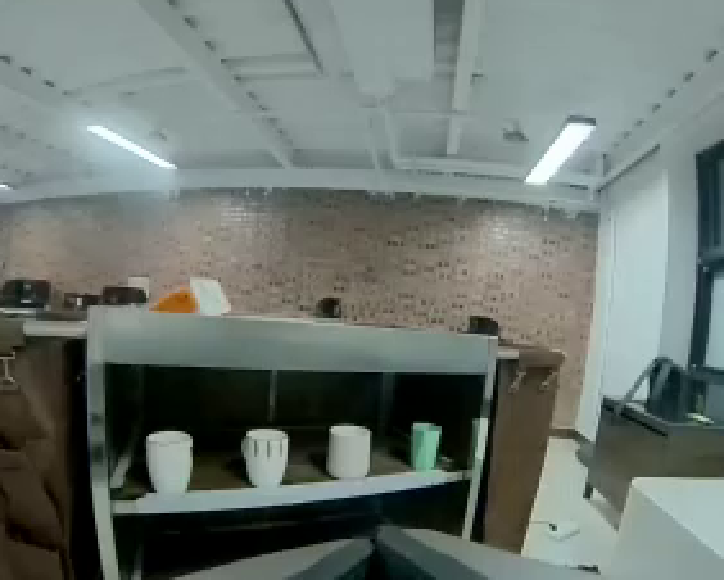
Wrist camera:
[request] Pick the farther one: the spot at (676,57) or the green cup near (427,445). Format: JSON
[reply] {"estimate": "spot at (676,57)"}
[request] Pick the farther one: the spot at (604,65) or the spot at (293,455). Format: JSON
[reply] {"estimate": "spot at (604,65)"}
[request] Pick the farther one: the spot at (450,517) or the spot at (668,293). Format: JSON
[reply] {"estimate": "spot at (668,293)"}
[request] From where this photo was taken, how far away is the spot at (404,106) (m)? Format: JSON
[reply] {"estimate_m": 3.14}
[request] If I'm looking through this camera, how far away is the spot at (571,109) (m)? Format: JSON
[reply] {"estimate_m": 2.91}
